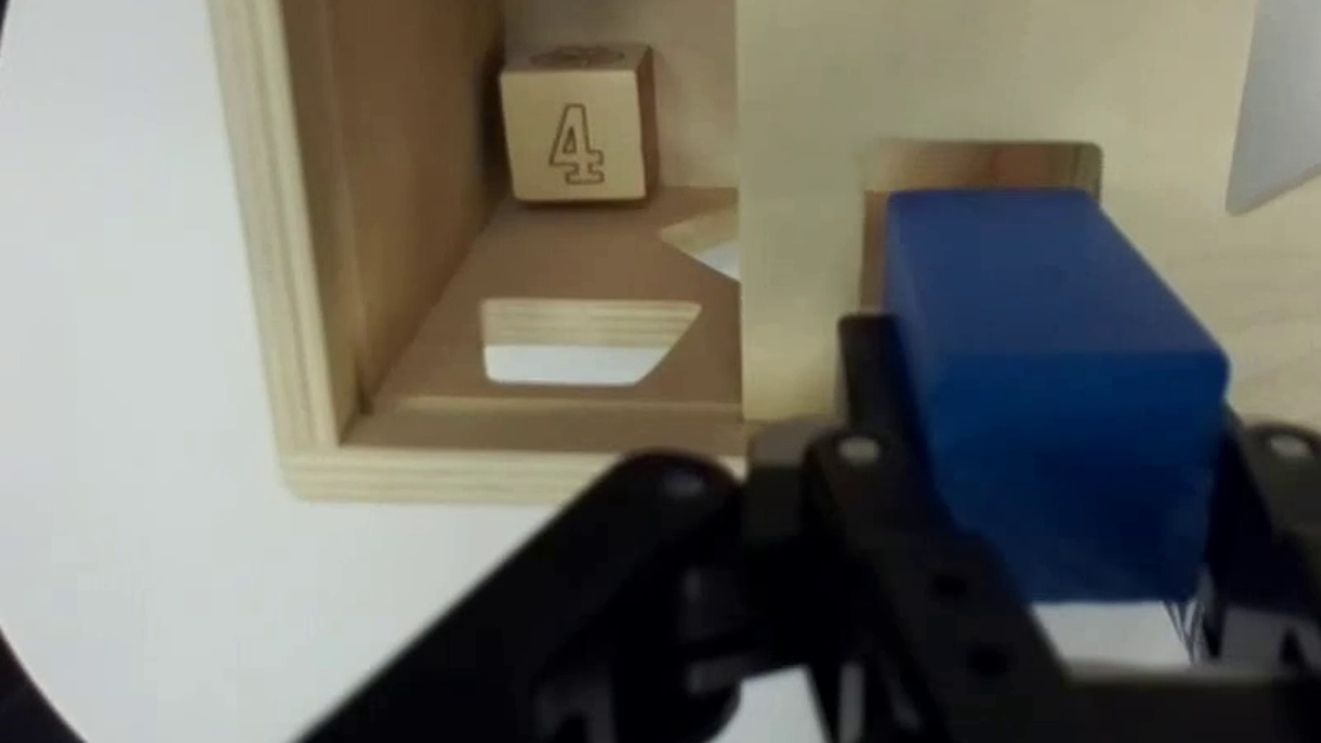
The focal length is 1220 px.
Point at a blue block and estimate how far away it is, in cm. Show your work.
Position in the image: (1048, 372)
Edge pixels: (914, 395), (1225, 395)
Apparent span = 1225 - 914 = 311 px
Real span ≈ 3.2 cm
Distance = focal length · real span / apparent span = 1220 · 3.2 / 311 = 12.6 cm
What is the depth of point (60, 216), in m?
0.317
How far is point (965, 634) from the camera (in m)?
0.091
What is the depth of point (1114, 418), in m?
0.125
